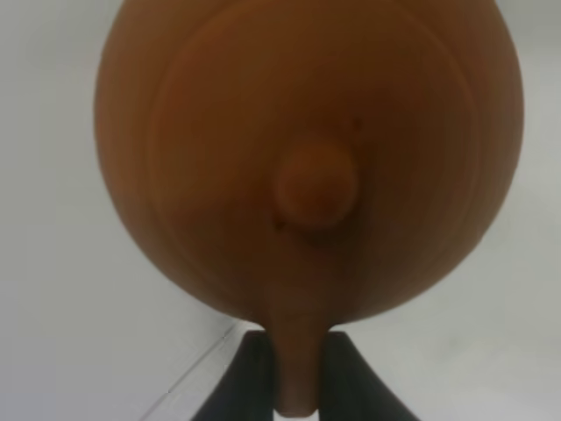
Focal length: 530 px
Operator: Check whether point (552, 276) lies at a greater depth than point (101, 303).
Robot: no
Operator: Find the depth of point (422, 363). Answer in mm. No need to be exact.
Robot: 426 mm
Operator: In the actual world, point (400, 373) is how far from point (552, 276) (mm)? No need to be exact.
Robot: 175 mm
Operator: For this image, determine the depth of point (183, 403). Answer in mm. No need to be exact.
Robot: 403 mm
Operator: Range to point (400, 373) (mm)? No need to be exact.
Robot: 448 mm
